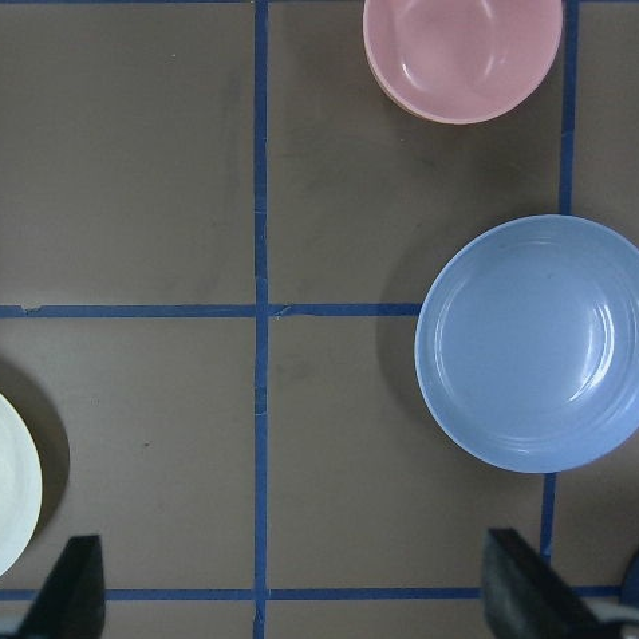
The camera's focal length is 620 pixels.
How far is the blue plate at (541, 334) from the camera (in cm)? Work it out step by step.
Real span ~ 19.9 cm
Edge pixels: (541, 216), (541, 470)
Span in the image = 470 - 216 = 254 px
Distance = focal length * real span / span in the image = 620 * 19.9 / 254 = 48.6 cm
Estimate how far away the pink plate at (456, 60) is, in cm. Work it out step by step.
Real span ~ 12.5 cm
Edge pixels: (370, 62), (552, 62)
Span in the image = 552 - 370 = 182 px
Distance = focal length * real span / span in the image = 620 * 12.5 / 182 = 42.6 cm
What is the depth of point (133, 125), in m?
0.483
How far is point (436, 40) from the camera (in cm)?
46.9
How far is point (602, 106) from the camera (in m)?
0.481
